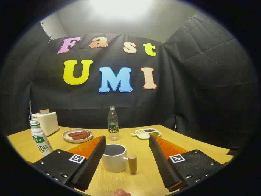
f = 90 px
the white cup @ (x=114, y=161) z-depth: 168 millimetres.
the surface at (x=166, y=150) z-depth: 89 millimetres.
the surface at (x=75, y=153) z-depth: 69 millimetres.
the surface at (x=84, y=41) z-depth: 791 millimetres.
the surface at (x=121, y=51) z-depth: 929 millimetres.
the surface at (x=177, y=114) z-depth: 922 millimetres.
